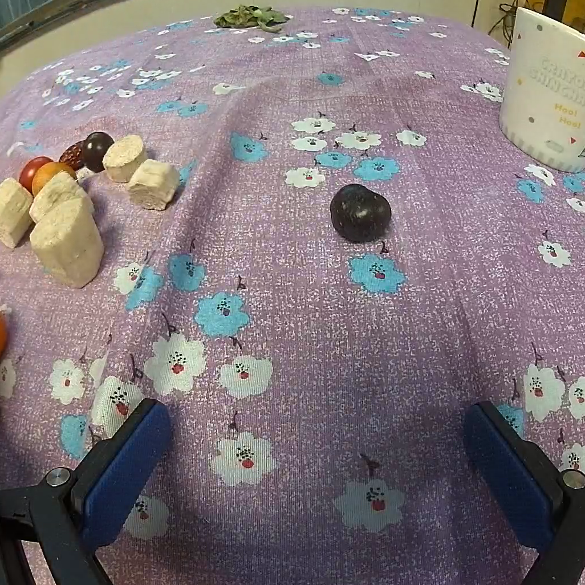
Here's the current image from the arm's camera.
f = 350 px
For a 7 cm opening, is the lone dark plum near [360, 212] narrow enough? yes
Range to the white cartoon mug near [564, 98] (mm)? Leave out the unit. 150
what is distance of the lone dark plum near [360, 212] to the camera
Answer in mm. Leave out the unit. 139
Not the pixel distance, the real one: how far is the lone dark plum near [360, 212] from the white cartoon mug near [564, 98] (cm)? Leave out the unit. 17
